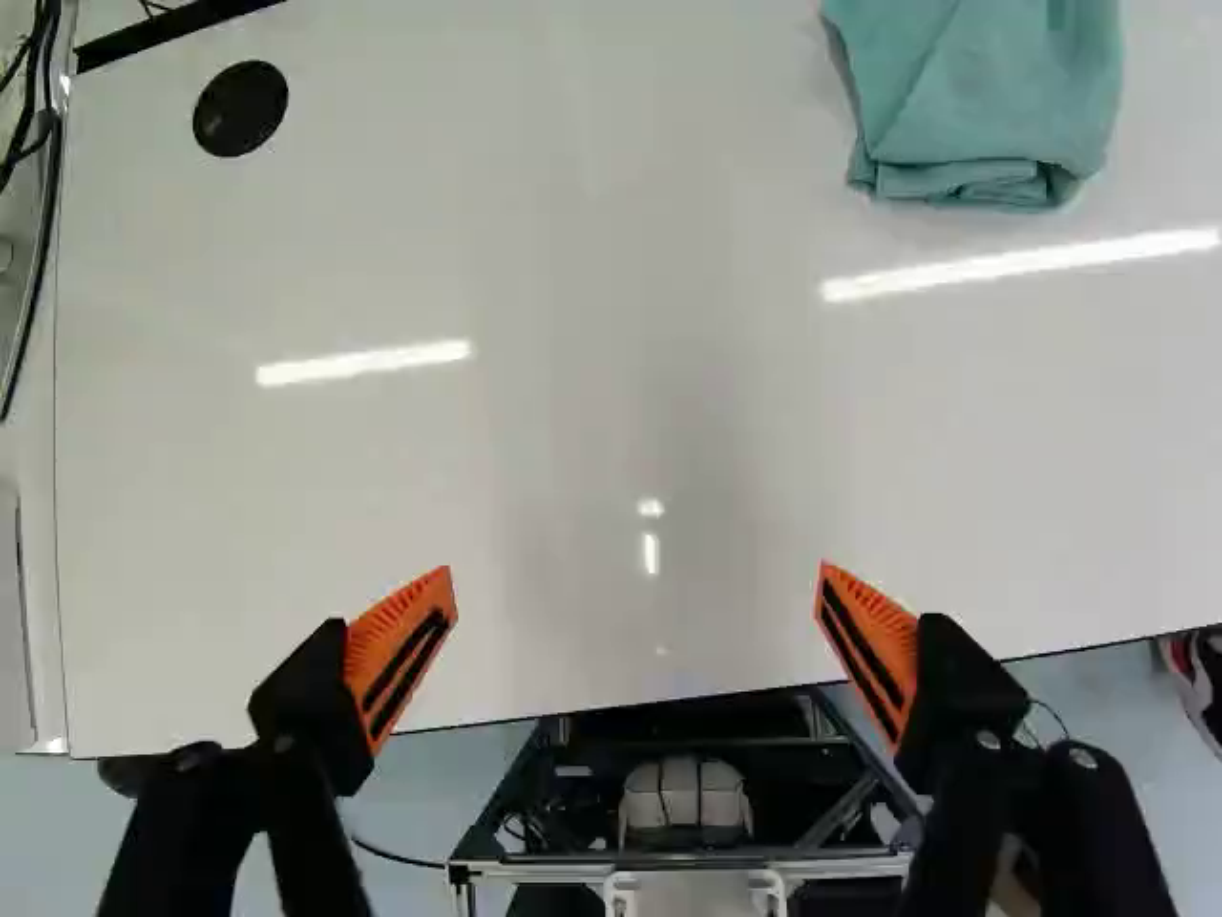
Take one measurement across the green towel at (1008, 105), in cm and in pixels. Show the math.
Actual span ≈ 15.1 cm
Edges: (852, 105), (1117, 105)
Apparent span = 1117 − 852 = 265 px
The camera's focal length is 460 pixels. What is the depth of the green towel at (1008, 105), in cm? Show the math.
Distance = focal length × actual span ÷ apparent span = 460 × 15.1 ÷ 265 = 26.2 cm
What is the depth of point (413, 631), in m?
0.150
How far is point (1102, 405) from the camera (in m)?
0.281
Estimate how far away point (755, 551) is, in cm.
29.5
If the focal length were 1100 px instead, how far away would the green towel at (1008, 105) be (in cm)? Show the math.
Distance = focal length × actual span ÷ apparent span = 1100 × 15.1 ÷ 265 = 62.7 cm
